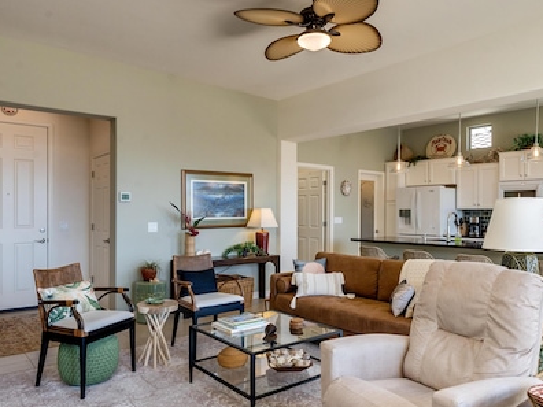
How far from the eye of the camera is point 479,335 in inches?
83.7

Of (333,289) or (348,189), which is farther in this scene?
(348,189)

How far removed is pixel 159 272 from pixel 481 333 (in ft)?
12.7

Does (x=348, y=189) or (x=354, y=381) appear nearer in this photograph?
(x=354, y=381)

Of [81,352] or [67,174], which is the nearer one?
[81,352]

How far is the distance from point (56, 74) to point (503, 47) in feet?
14.2

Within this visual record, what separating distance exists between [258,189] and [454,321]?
4.10 metres

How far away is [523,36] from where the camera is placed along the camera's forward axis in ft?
12.1

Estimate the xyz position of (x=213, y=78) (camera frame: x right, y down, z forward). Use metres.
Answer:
(-0.72, -1.55, 5.33)

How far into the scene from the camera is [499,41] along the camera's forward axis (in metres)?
3.82

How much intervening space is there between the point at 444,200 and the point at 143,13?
599 cm

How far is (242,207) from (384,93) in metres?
2.39

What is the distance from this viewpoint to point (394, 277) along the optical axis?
399cm

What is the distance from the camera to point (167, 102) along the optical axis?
206 inches

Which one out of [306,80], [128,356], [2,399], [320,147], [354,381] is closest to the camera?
[354,381]

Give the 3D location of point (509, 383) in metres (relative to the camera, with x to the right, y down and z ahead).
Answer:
(1.01, 0.76, 1.77)

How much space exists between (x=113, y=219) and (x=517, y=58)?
14.4 feet

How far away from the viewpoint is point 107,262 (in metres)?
5.61

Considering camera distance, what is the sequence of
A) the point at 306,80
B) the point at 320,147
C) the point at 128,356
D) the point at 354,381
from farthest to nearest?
the point at 320,147
the point at 306,80
the point at 128,356
the point at 354,381

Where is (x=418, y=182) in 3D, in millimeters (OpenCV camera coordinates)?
(2844, -390, 8146)

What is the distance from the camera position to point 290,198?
6407 millimetres

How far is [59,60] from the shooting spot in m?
4.45

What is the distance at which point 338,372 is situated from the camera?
2169 mm
